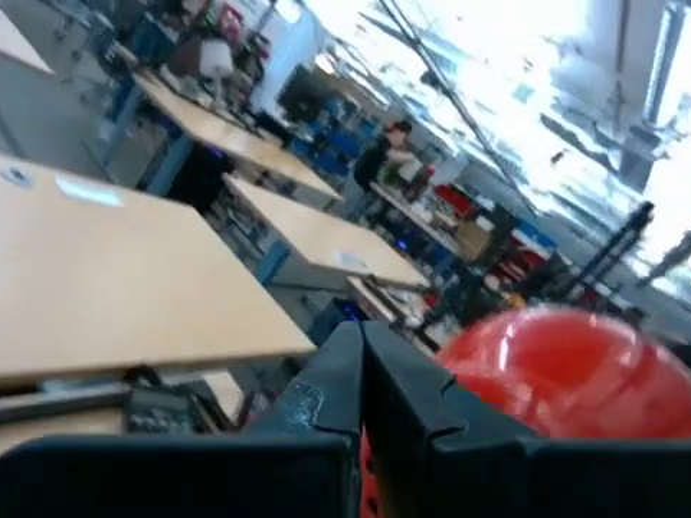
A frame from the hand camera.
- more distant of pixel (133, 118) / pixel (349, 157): pixel (349, 157)
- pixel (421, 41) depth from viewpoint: 5.1 meters
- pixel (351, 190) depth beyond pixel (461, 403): 4.9 meters
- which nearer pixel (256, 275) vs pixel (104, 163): pixel (256, 275)
